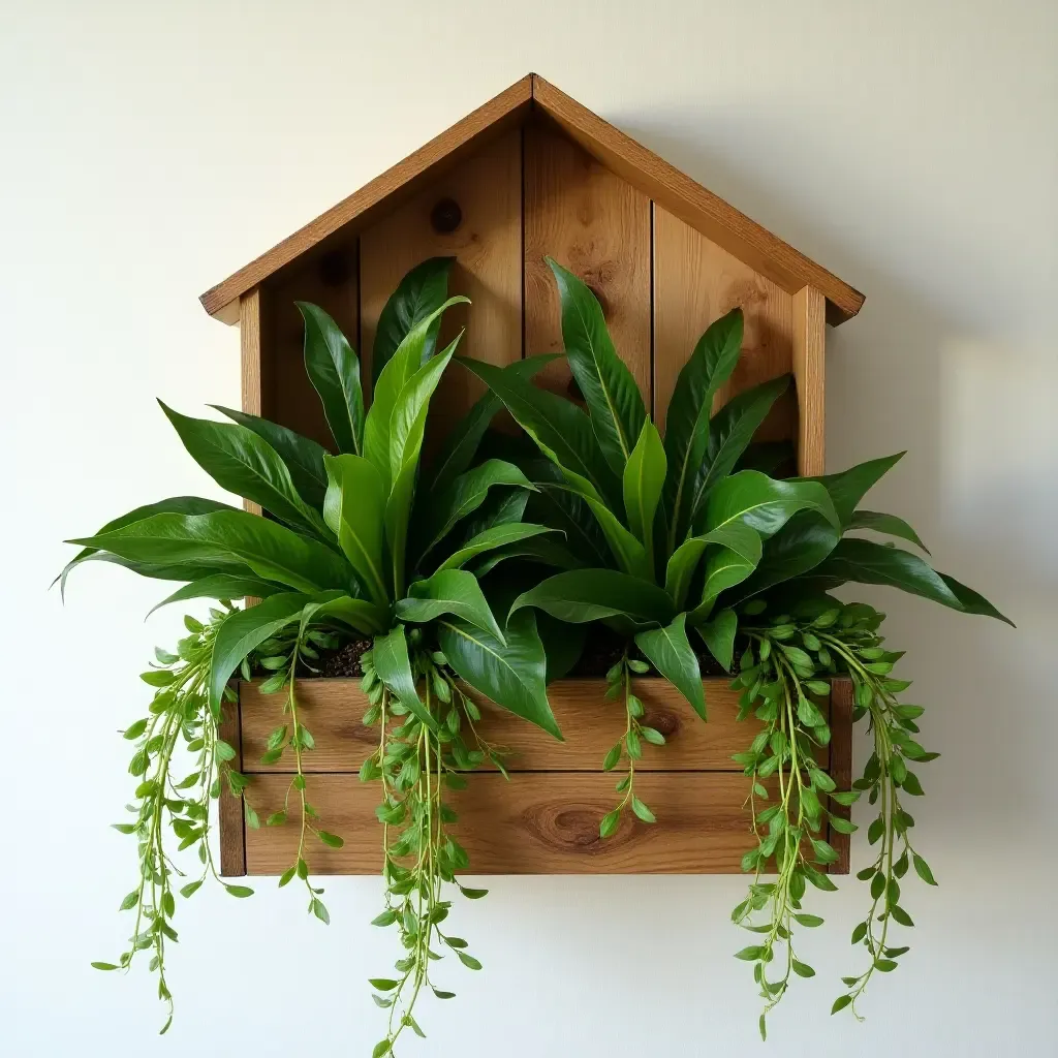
Do you think the plant cluster @ column 525, row 620 or pixel column 883, row 87 is closer to the camera? Tell me briefly.

The plant cluster @ column 525, row 620 is nearer the lens.

Measured from the camera, is pixel column 1023, row 56 farther than the wooden planter box @ column 533, row 788?

Yes

How far back from the lens is the wooden wall planter @ column 514, row 315? Tell me briefly.

That's 1.140 m.

how far between pixel column 881, row 68 and the plant cluster @ column 525, row 620
Tell me briefly.

Approximately 0.567 m.

So how far away from us is pixel column 8, row 764 in this picture? Tell me briefly.

Estimated at 1.191 m.

Compute the depth of pixel column 881, row 68 in camera coordinates. Tell me briefly.

Around 1.171 m.

